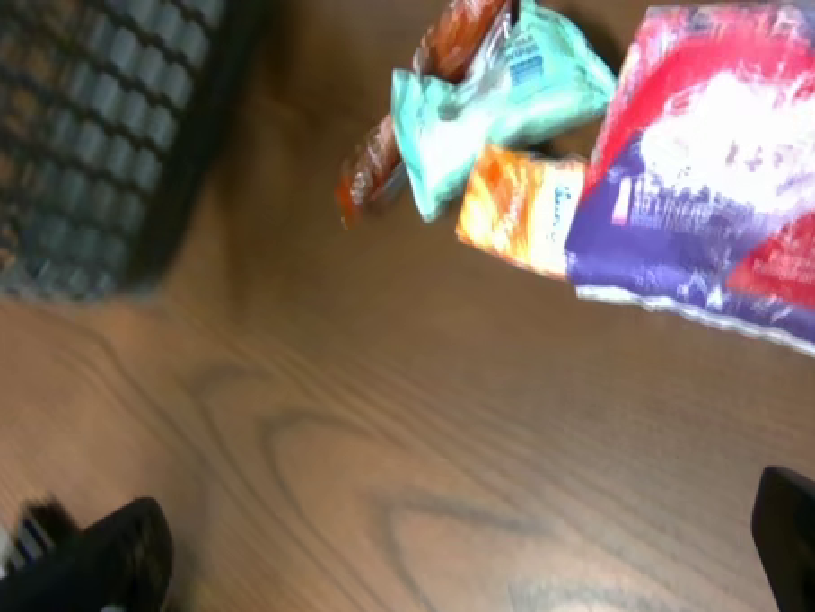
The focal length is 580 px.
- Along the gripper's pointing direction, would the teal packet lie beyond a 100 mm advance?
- Yep
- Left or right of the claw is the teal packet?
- Pretty sure it's right.
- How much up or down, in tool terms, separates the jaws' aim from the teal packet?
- Nudge it 57 mm up.
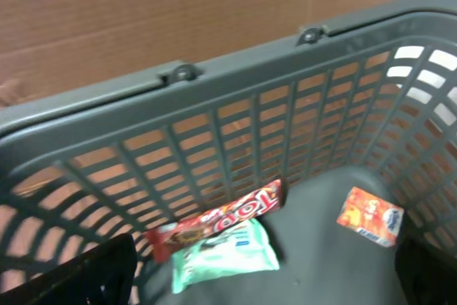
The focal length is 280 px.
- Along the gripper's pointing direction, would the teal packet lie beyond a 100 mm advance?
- Yep
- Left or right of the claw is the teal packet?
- Pretty sure it's left.
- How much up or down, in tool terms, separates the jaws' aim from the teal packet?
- Nudge it 175 mm down.
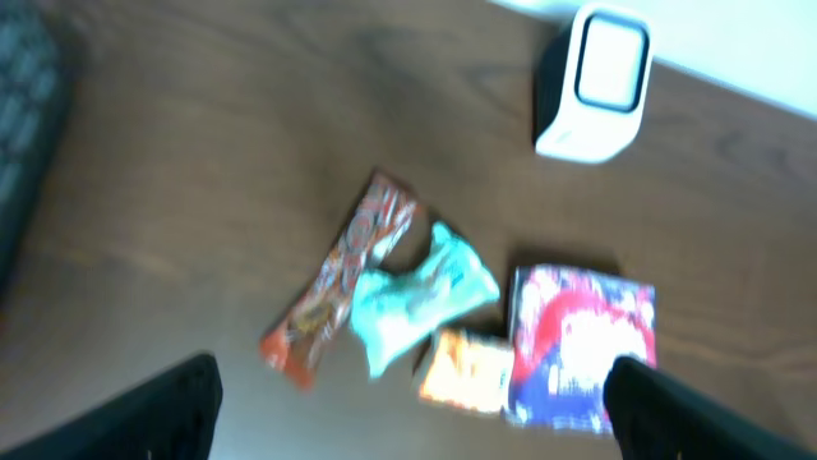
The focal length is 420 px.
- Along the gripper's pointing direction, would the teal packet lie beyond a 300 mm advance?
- Nope
